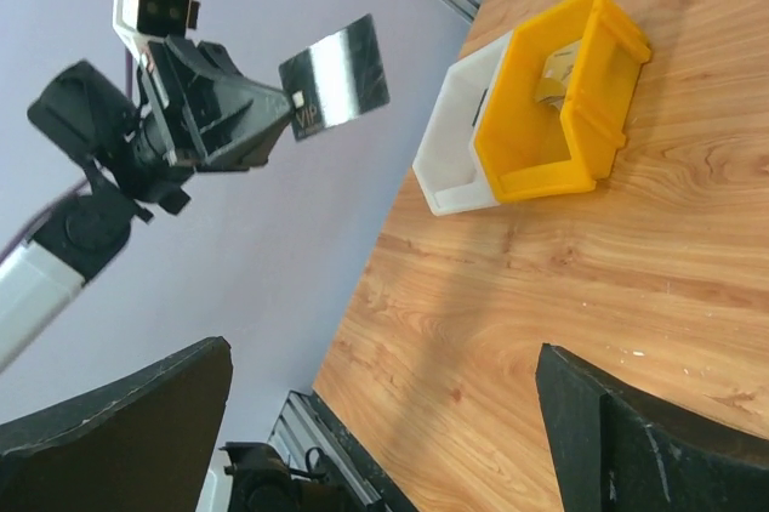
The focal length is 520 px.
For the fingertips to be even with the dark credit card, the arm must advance 23.0 cm.
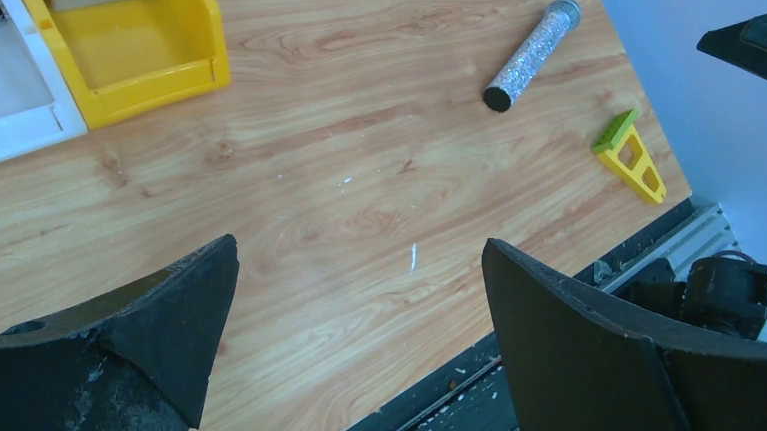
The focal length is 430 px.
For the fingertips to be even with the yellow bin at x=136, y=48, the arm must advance 26.1 cm.
